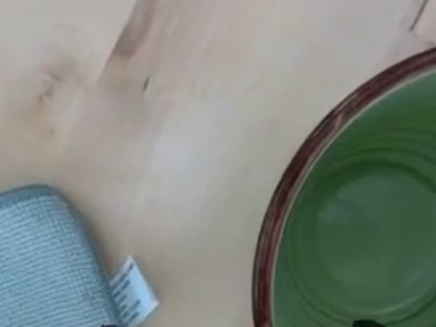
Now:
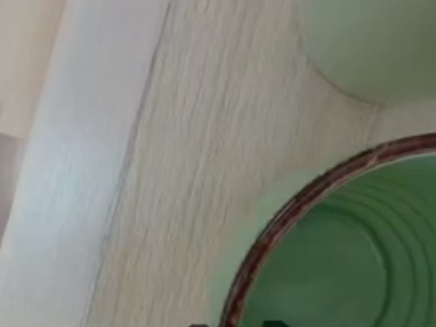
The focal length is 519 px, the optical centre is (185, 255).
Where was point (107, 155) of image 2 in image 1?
out of view
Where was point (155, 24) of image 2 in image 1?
out of view
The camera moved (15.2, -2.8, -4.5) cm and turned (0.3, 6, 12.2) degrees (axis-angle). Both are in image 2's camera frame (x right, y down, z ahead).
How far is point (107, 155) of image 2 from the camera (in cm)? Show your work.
Same point in image 1: out of view, so can't triangulate
Estimated depth ≈ 24.0 cm
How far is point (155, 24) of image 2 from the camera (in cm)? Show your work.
Same point in image 1: out of view, so can't triangulate
Estimated depth ≈ 23.5 cm
